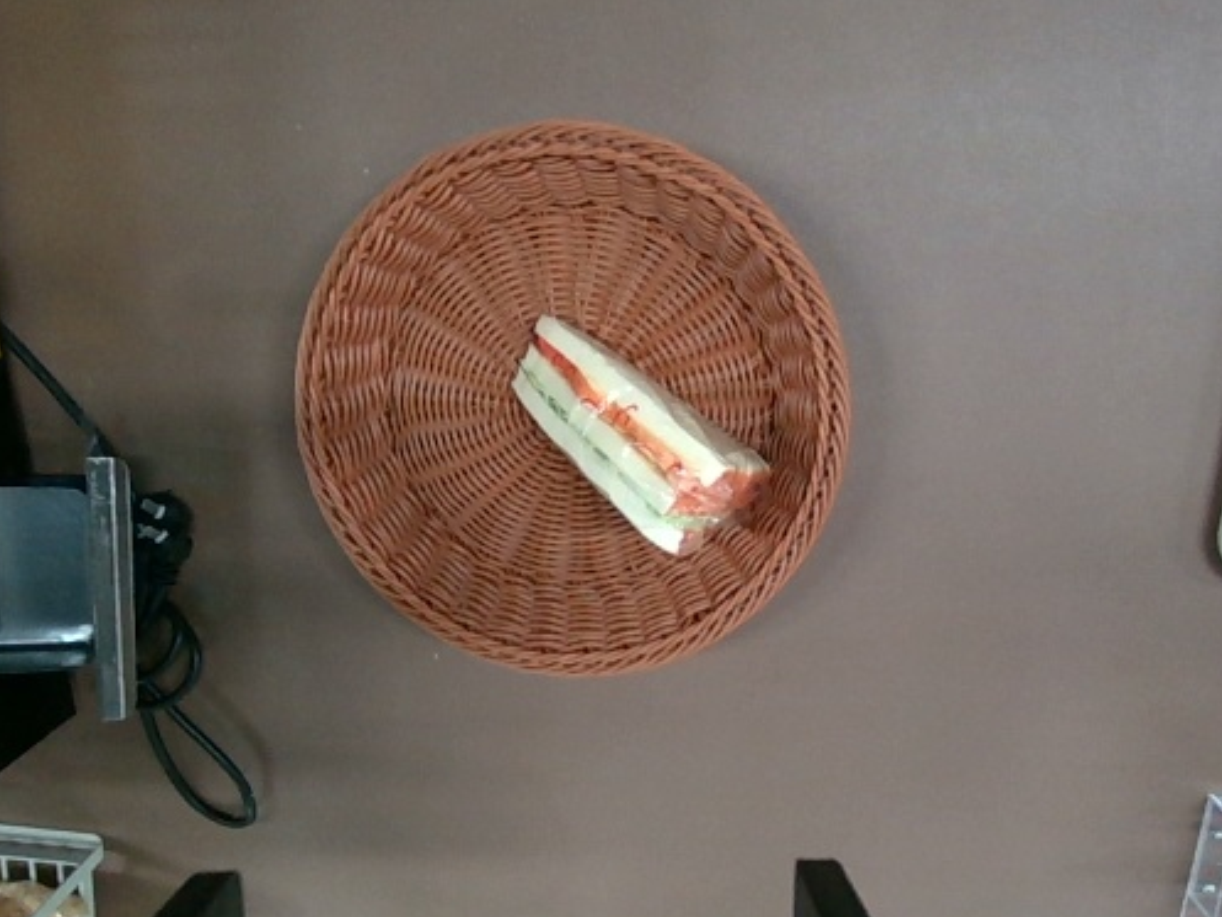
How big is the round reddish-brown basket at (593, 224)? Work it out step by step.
Real size ~ 28.8 cm
Edges: (298, 399), (847, 399)
Size in pixels = 847 - 298 = 549 px
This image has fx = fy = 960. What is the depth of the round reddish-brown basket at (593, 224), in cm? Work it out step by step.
Depth = focal length * real size / size in pixels = 960 * 28.8 / 549 = 50.4 cm
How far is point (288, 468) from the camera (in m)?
0.57
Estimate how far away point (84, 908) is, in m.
0.63
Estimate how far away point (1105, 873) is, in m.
0.62
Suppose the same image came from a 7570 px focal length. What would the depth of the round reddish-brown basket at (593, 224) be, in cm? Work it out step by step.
Depth = focal length * real size / size in pixels = 7570 * 28.8 / 549 = 397.1 cm
